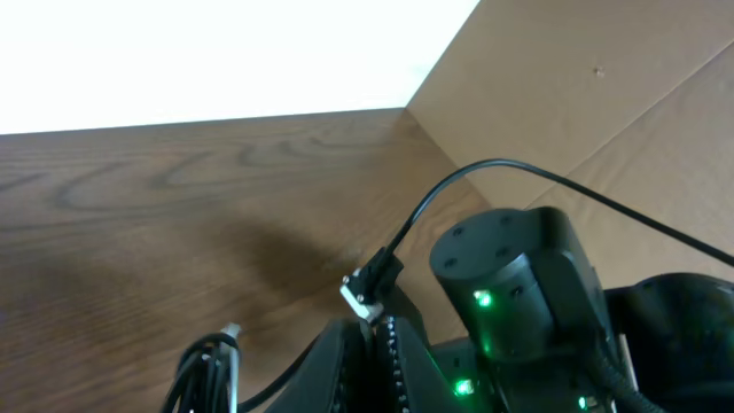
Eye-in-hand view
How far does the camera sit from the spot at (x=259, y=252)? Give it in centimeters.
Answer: 50.1
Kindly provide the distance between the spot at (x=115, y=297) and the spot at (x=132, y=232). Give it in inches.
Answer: 3.2
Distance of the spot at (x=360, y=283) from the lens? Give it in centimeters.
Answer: 26.8
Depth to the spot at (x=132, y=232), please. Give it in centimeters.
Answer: 42.8
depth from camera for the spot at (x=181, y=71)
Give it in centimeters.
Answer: 50.0
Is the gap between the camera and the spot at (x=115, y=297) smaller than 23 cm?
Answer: No.
